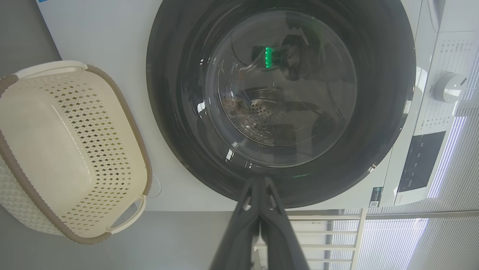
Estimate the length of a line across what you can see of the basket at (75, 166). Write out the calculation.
True span ≈ 28.3 cm
Endpoints: (75, 61), (75, 241)
Span in the image = 241 - 61 = 180 px
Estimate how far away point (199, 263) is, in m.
0.956
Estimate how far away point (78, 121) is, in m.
0.417
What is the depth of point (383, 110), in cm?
34.4
